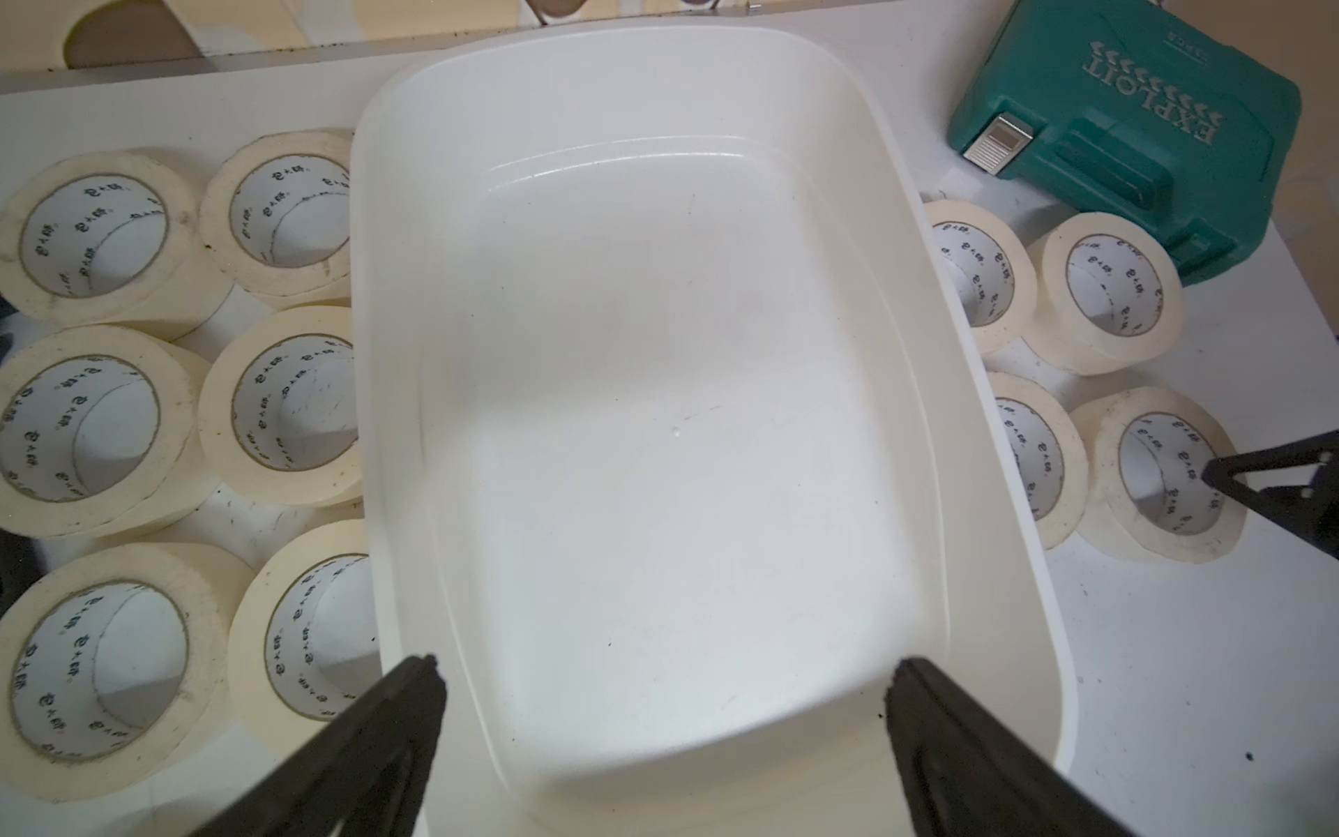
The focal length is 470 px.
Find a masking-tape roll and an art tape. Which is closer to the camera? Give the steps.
Masking-tape roll: at (1155, 515), depth ≈ 34.2 cm
Art tape: at (1109, 318), depth ≈ 38.9 cm
Depths: 34.2 < 38.9
Closer to the camera: masking-tape roll
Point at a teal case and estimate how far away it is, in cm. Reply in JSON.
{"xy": [1164, 123], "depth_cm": 36.7}
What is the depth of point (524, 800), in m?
0.262
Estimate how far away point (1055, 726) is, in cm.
22.7
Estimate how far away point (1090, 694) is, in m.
0.321
